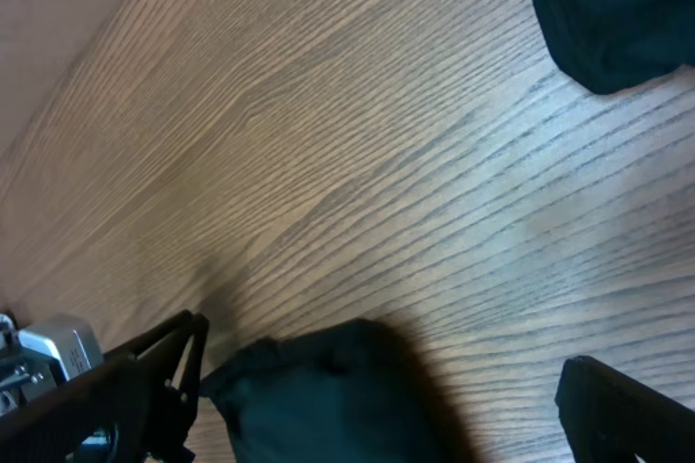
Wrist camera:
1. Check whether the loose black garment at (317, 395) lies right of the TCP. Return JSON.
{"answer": false}
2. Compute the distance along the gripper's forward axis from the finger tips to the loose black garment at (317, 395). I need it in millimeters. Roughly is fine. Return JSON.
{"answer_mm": 143}
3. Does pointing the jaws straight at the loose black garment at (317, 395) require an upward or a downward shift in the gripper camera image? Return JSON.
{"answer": "down"}
